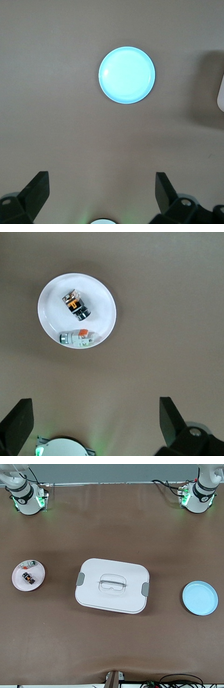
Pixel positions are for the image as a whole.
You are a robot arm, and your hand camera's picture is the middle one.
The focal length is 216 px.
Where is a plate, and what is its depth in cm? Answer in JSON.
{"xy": [102, 309], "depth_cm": 50.6}
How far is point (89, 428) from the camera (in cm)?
64.5
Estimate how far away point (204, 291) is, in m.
0.484
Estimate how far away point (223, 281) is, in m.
0.474
